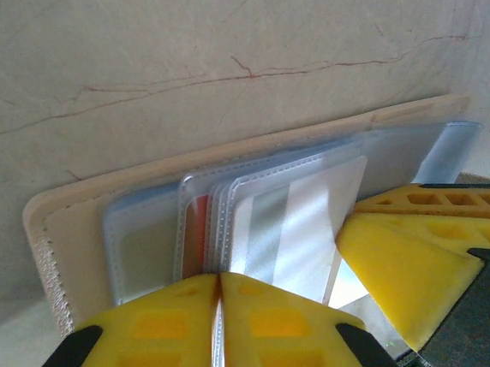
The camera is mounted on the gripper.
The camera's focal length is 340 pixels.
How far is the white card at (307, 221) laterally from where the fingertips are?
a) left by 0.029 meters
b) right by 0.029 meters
b
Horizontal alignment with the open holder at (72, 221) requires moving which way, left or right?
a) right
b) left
b
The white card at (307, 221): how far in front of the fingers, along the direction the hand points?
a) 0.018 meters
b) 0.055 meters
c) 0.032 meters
a
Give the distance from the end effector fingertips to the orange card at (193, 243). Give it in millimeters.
17 millimeters
